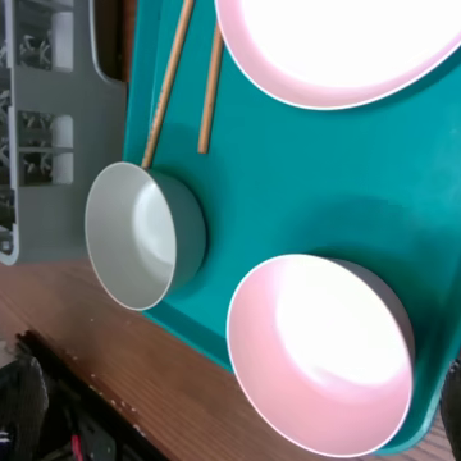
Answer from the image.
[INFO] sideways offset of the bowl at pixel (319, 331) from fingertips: 5.2 cm to the right
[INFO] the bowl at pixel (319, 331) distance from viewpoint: 27.9 cm
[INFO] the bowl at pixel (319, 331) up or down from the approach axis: down
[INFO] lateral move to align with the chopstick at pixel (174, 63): 5.7 cm to the left
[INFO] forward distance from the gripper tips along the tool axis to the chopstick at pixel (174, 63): 29.5 cm
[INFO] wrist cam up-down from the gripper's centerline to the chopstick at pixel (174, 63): 5.3 cm up
